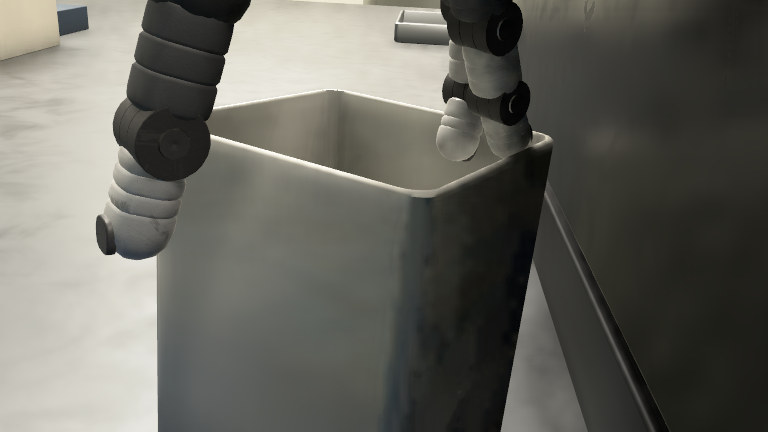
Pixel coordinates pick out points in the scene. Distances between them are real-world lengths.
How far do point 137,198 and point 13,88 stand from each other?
0.85 metres

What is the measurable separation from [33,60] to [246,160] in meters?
1.02

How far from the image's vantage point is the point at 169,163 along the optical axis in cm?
15.8

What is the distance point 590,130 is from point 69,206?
418 mm

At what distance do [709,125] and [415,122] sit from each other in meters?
0.16

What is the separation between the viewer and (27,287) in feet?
1.34

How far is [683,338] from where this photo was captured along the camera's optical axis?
0.14 m

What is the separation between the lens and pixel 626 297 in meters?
0.18

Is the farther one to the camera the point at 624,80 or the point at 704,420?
the point at 624,80

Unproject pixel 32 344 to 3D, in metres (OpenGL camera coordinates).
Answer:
(-0.171, -0.062, -0.354)

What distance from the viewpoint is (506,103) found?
221 millimetres

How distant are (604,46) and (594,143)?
3.0 centimetres

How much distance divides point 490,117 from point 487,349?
8.1 cm

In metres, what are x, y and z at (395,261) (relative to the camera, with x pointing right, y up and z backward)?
(0.003, -0.012, -0.188)

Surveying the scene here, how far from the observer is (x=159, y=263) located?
23.8cm

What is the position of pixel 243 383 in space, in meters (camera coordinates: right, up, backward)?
(-0.044, -0.053, -0.230)

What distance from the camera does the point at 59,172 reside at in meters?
0.60

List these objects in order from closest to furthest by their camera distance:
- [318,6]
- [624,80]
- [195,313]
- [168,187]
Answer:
[168,187] < [624,80] < [195,313] < [318,6]

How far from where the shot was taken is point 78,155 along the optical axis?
2.125ft

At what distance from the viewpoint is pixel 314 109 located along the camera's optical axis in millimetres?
294

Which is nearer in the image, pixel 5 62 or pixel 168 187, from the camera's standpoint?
pixel 168 187

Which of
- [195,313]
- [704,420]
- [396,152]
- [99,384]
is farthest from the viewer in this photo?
[99,384]

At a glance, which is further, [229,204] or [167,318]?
[167,318]
